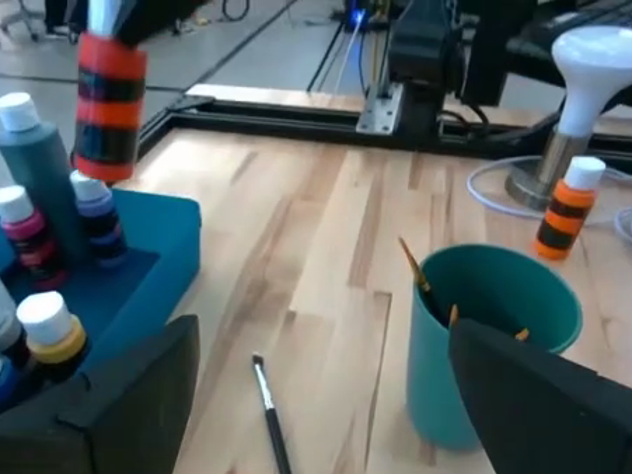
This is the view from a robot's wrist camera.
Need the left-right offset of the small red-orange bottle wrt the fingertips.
right: 25.1 cm
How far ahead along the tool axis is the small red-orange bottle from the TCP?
30.4 cm
